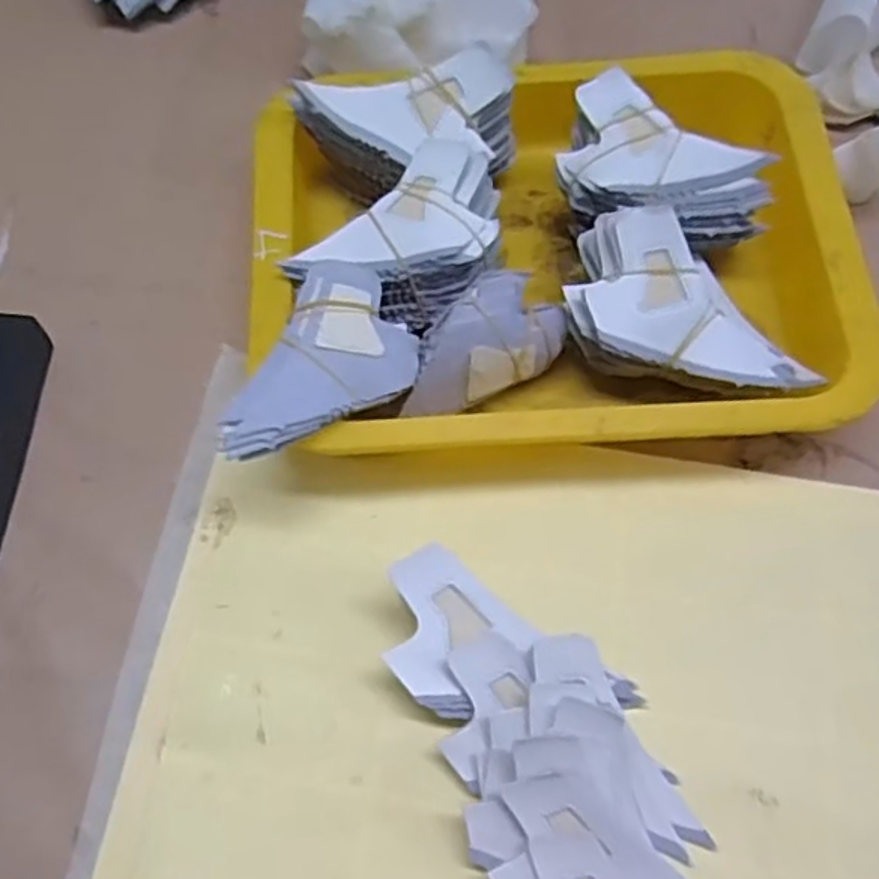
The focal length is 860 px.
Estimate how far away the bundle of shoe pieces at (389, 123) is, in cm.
39.7
